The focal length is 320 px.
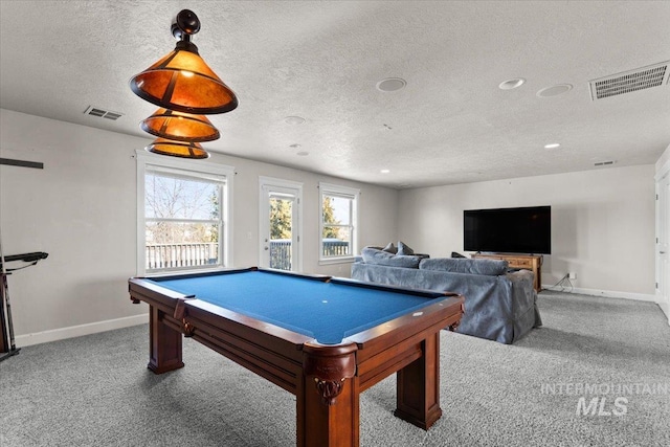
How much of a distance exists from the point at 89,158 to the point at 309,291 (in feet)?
10.7

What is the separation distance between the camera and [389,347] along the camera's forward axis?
1.45 metres

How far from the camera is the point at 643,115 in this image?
128 inches

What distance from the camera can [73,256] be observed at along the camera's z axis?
3650mm

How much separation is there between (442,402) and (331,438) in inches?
52.5

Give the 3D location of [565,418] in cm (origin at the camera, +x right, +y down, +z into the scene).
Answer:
(146, 124, 204)

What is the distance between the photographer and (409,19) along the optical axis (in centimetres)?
184

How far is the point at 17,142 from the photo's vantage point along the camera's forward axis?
3330 mm

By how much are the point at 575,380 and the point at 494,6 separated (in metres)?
2.75

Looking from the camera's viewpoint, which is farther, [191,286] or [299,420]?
[191,286]

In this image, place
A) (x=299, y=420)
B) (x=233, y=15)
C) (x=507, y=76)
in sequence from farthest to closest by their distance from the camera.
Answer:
(x=507, y=76) → (x=233, y=15) → (x=299, y=420)

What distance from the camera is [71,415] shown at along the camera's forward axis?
209 cm

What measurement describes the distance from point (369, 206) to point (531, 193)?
11.4 ft

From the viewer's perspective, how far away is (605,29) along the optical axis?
1895 mm

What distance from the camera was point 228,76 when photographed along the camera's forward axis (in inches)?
98.8

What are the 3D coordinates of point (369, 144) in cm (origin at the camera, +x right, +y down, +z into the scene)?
(47, -108, 440)

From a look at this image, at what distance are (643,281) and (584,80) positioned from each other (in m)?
5.04

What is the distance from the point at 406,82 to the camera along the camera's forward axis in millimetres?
2590

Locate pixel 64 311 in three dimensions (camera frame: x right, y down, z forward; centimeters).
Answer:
(-303, 98, 359)

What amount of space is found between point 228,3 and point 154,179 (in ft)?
11.0

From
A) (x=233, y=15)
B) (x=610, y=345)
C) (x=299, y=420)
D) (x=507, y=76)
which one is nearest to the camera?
(x=299, y=420)

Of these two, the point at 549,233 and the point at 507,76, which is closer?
the point at 507,76

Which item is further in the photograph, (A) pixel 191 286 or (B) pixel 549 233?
(B) pixel 549 233
